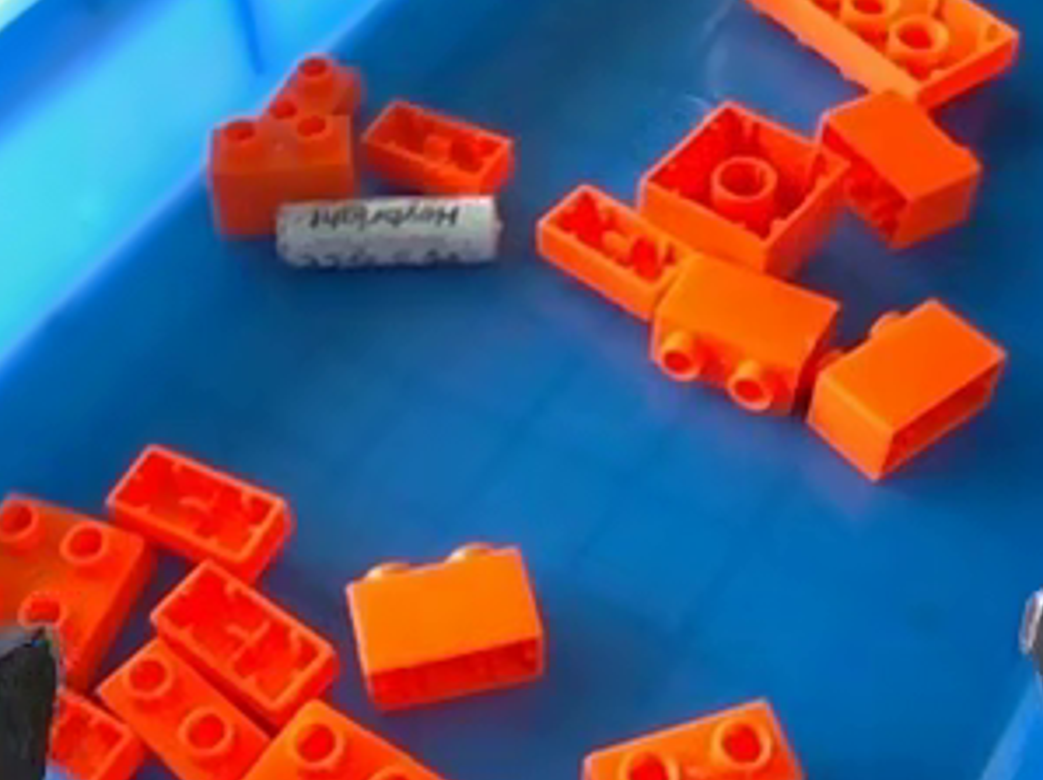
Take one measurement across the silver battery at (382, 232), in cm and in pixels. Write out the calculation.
Physical size ≈ 4.5 cm
Edges: (277, 236), (497, 228)
Size in pixels = √((497 - 277)² + (236 - 228)²) = 220 px
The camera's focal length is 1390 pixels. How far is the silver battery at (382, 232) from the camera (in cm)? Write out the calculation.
Depth = focal length × physical size / size in pixels = 1390 × 4.5 / 220 = 28.4 cm
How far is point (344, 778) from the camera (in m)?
0.210
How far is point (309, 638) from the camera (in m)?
0.228
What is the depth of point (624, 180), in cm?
29.1
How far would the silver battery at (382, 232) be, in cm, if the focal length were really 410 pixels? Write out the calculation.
Depth = focal length × physical size / size in pixels = 410 × 4.5 / 220 = 8.4 cm
